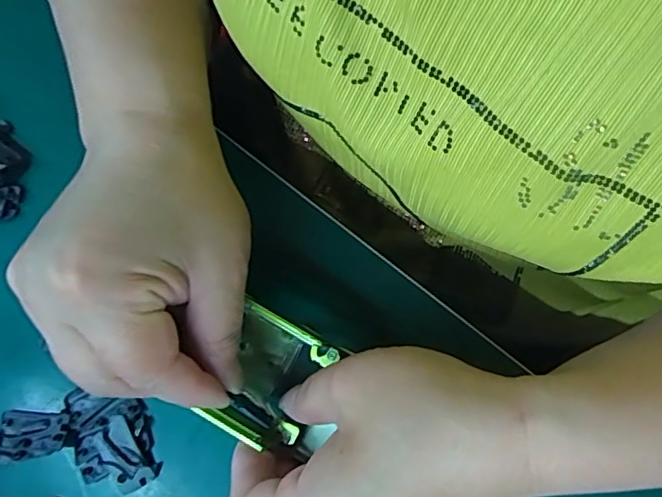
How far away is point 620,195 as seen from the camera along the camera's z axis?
0.16m

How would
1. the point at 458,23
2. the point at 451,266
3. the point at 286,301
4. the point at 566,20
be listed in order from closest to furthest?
the point at 566,20
the point at 458,23
the point at 286,301
the point at 451,266

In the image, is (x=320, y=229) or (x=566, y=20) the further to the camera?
(x=320, y=229)

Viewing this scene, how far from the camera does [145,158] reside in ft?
0.76

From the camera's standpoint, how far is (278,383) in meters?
0.29

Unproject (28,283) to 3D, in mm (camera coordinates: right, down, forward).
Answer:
(-102, 12, 222)

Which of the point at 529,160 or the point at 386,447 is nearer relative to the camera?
the point at 529,160

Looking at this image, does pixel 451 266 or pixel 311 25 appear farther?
pixel 451 266

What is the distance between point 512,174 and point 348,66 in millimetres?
72

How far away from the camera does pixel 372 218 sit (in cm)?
35.5

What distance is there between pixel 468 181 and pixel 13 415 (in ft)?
0.82

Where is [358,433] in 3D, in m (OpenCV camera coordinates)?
(0.012, 0.066, 0.200)

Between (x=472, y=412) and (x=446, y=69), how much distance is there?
121 mm

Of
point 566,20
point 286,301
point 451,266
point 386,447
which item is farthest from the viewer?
point 451,266

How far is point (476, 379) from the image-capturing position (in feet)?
0.65

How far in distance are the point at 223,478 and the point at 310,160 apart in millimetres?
188

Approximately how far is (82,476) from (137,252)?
5.56 inches

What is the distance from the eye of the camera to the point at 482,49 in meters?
0.17

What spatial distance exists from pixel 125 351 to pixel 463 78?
154mm

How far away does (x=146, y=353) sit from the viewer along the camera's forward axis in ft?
0.72

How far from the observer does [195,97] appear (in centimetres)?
26.3

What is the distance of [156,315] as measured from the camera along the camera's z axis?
22.1 centimetres

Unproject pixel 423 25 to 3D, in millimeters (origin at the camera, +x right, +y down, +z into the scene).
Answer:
(31, -74, 176)
